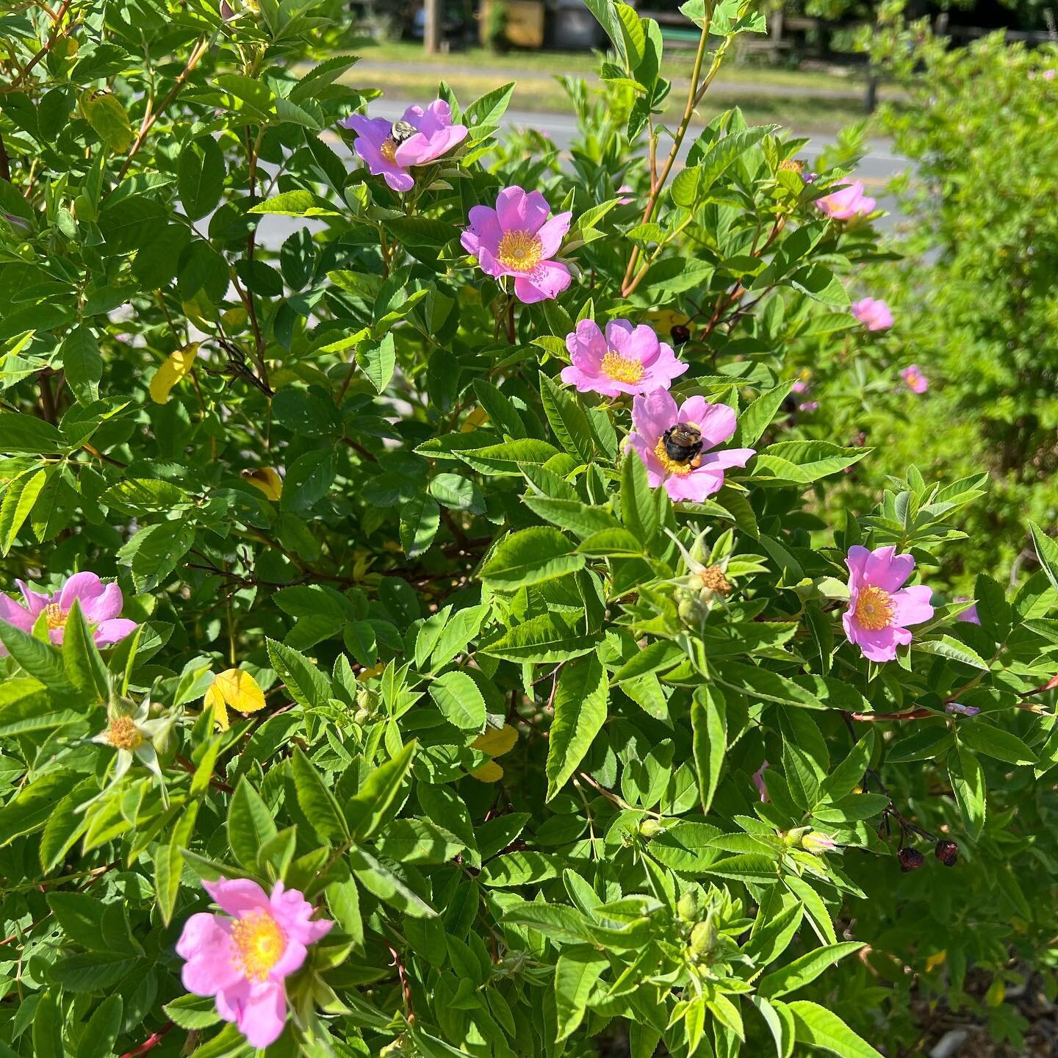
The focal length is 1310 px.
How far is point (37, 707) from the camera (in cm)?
44.8
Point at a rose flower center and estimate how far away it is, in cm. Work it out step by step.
Position in the image: (257, 944)
Opposite edges: (256, 980), (258, 909)
Size in pixels = sqrt((258 - 256)**2 + (980 - 909)**2) = 71 px
True size ~ 2.2 cm
Distance from the camera = focal length * true size / size in pixels = 1310 * 2.2 / 71 = 40.6 cm
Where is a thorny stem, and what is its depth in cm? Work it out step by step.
Position in the image: (672, 153)
Opposite edges: (623, 294), (708, 15)
Size in pixels = sqrt((708 - 623)**2 + (294 - 15)**2) = 292 px
True size ~ 13.0 cm
Distance from the camera = focal length * true size / size in pixels = 1310 * 13.0 / 292 = 58.3 cm
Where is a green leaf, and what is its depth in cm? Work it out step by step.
Position in the image: (574, 719)
Opposite edges: (549, 800), (593, 657)
Size in pixels = sqrt((593 - 549)**2 + (800 - 657)**2) = 150 px
True size ~ 5.4 cm
Distance from the camera = focal length * true size / size in pixels = 1310 * 5.4 / 150 = 47.2 cm
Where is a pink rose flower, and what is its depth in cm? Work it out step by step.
Position in the image: (249, 952)
Opposite edges: (240, 1031), (259, 887)
Size in pixels = sqrt((259 - 240)**2 + (1031 - 887)**2) = 145 px
True size ~ 4.6 cm
Distance from the camera = focal length * true size / size in pixels = 1310 * 4.6 / 145 = 41.6 cm
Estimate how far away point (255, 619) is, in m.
0.657
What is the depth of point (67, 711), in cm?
44.8
